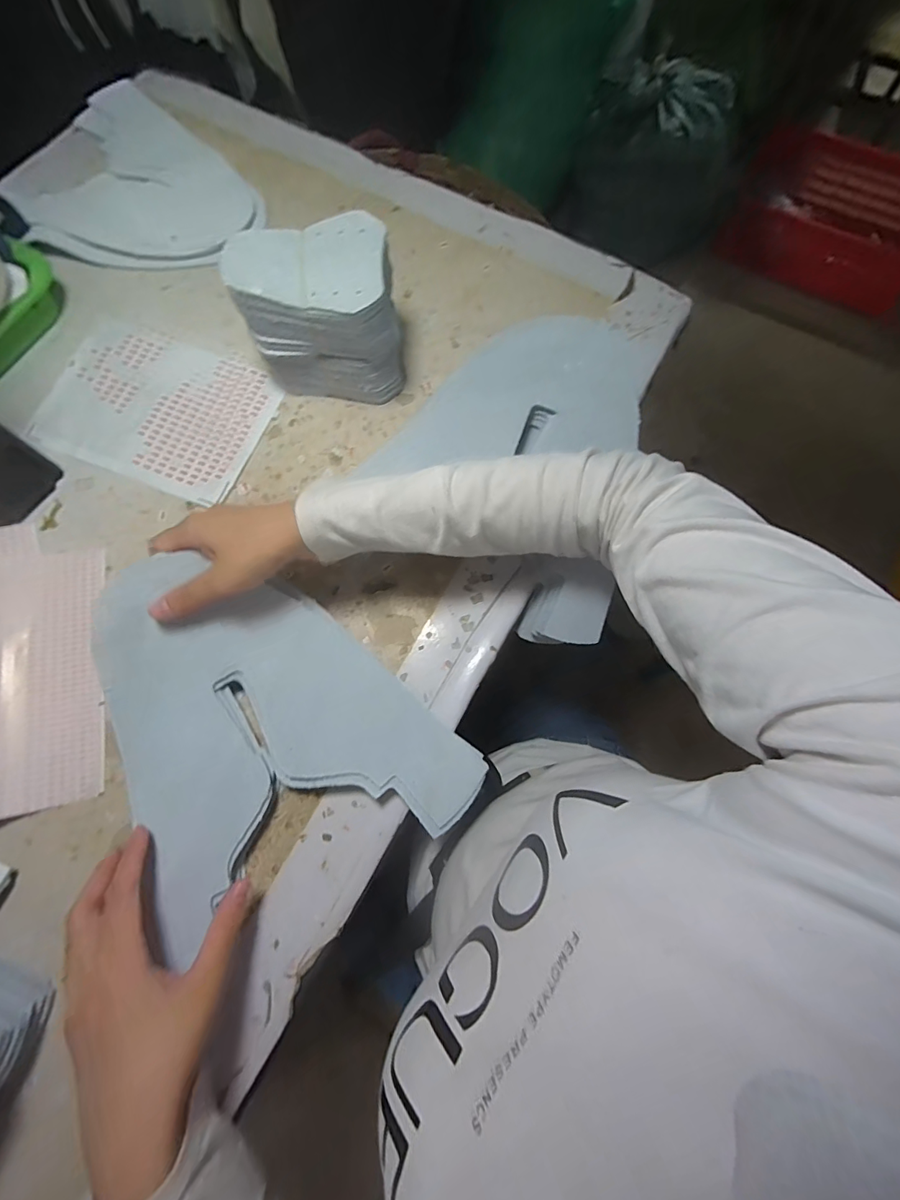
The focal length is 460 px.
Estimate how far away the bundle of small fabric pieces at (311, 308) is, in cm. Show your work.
Endpoints: (351, 211), (351, 402)
Actual size: about 16.2 cm
Size in pixels = 402 - 211 = 191 px
Depth = focal length * actual size / size in pixels = 460 * 16.2 / 191 = 39.0 cm
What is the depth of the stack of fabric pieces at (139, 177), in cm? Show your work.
Endpoints: (77, 117), (215, 261)
Actual size: about 21.5 cm
Size in pixels = sqrt((215 - 77)^2 + (261 - 117)^2) = 199 px
Depth = focal length * actual size / size in pixels = 460 * 21.5 / 199 = 49.7 cm
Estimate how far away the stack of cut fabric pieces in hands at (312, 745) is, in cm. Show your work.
Endpoints: (97, 602), (477, 796)
Actual size: about 30.7 cm
Size in pixels = sqrt((477 - 97)^2 + (796 - 602)^2) = 427 px
Depth = focal length * actual size / size in pixels = 460 * 30.7 / 427 = 33.1 cm
